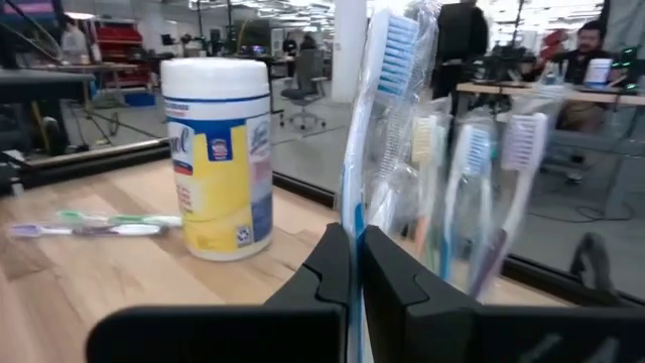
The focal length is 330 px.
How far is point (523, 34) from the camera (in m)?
3.711
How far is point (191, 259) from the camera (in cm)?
37.4
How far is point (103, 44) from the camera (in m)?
5.353
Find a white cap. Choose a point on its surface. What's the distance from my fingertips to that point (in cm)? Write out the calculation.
Where the fingertips would meet: at (354, 239), depth ~ 10.9 cm
White cap: at (205, 79), depth ~ 29.8 cm
Forward = object depth - fingertip depth = 29.8 - 10.9 = 18.9 cm
Right of the fingertips ~ -11.7 cm
Down from the fingertips ~ -11.3 cm
Straight-line distance = sqrt(forward**2 + right**2 + down**2) = sqrt(18.9**2 + (-11.7)**2 + (-11.3)**2) = 24.9 cm
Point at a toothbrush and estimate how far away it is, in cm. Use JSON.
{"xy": [527, 132], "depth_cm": 16.4}
